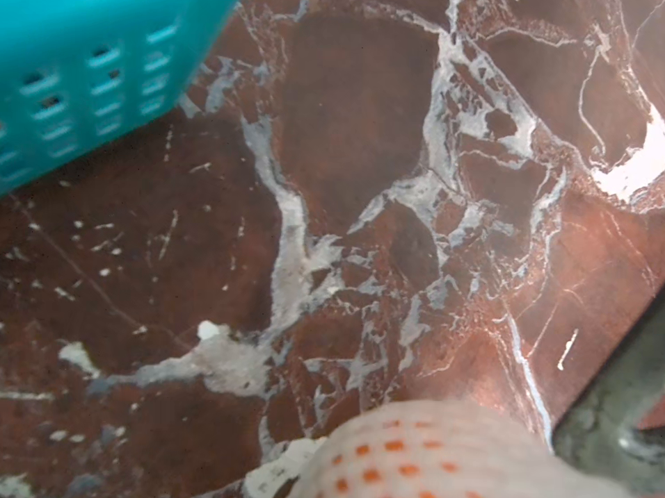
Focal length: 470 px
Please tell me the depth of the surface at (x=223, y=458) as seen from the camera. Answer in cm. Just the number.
13.1
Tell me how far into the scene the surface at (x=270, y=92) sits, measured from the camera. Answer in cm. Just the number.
16.4
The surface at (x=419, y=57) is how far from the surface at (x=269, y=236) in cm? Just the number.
8.9
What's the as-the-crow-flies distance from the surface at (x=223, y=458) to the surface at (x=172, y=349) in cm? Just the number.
3.1
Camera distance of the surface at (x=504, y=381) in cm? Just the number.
15.3
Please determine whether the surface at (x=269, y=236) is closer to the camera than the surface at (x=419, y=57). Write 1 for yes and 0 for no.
1
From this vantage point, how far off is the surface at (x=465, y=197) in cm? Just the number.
16.9
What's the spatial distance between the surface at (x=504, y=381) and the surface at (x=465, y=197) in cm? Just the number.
6.5
